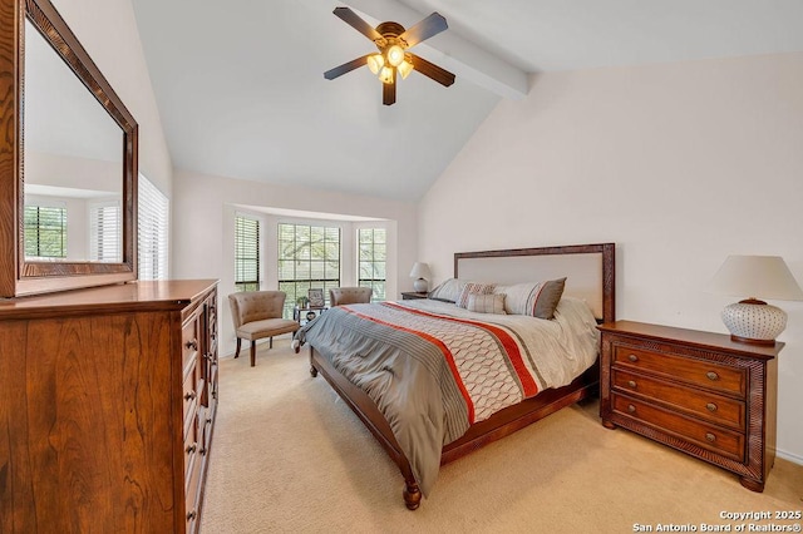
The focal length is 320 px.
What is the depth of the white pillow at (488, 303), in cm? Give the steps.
Edge pixels: (467, 302), (504, 304)
Real size: about 36.7 cm
Size in the image = sqrt((504 - 467)^2 + (304 - 302)^2) = 37 px
Distance = focal length * real size / size in the image = 320 * 36.7 / 37 = 317.4 cm
